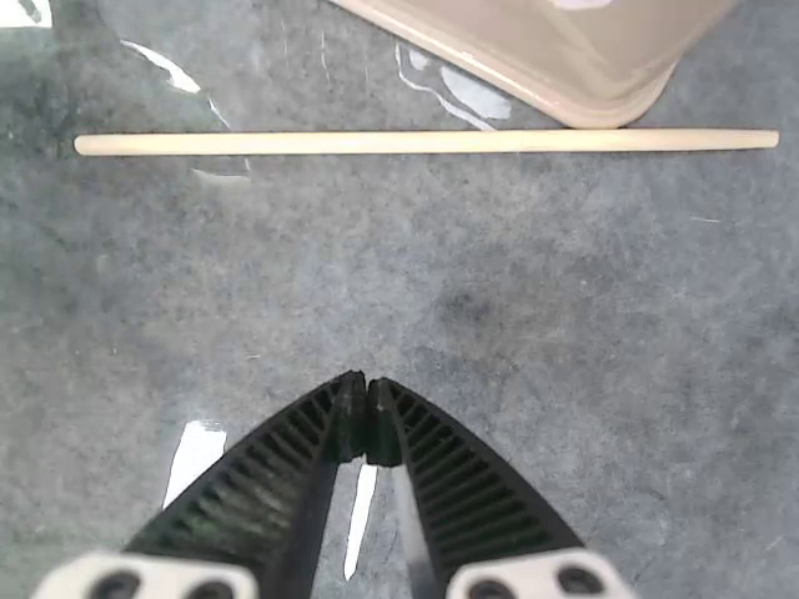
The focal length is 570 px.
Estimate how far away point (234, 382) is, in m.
0.167
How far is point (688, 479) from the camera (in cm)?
15.5
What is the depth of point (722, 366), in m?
0.154
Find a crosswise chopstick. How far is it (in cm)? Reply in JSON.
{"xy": [425, 144], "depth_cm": 16.1}
